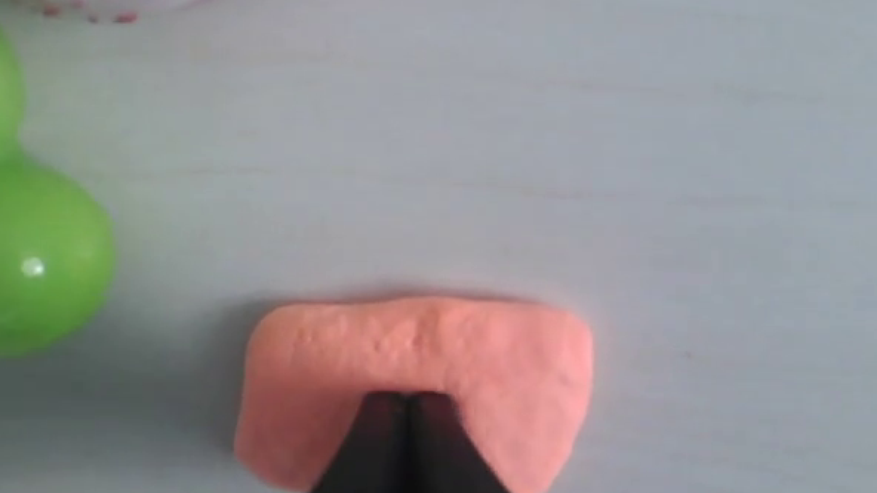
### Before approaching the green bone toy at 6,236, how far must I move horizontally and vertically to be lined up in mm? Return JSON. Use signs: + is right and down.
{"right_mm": -57, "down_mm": -38}

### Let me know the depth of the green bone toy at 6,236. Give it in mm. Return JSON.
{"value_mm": 104}

